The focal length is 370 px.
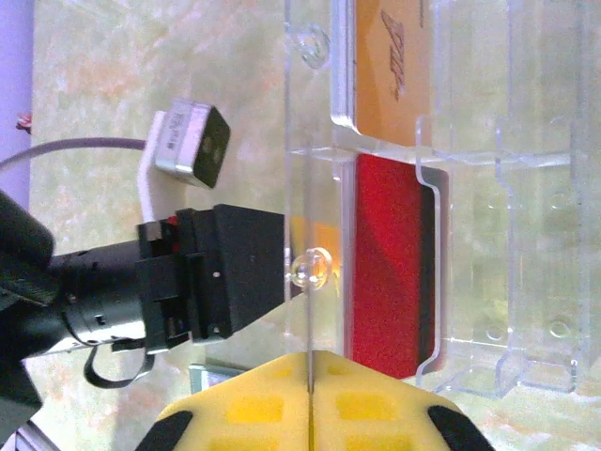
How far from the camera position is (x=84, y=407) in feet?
1.520

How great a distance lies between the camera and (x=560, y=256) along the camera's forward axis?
0.175 metres

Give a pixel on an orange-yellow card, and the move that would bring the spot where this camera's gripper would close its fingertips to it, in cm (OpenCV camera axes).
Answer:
(390, 66), offset (3.3, -10.1, 5.4)

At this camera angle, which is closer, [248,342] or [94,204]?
[248,342]

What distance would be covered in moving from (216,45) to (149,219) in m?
0.201

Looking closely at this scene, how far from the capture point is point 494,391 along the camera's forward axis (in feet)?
0.629

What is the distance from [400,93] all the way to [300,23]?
0.484 feet

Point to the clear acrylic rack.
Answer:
[470, 282]

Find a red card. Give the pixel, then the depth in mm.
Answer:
(390, 264), 141 mm

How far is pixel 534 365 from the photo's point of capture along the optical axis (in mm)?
181

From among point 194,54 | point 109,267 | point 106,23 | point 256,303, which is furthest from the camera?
point 106,23

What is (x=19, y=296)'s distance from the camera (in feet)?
0.561

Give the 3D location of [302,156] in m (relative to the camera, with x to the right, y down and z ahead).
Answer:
(0.000, -0.050, 0.263)

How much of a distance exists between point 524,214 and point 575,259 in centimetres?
3.0

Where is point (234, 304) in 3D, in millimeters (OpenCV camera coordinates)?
(-31, 35, 164)

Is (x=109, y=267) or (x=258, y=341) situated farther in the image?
(x=258, y=341)

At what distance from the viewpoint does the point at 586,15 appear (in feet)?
0.557

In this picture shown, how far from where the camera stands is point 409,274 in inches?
5.75

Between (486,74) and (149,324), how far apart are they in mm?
210

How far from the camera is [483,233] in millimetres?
195
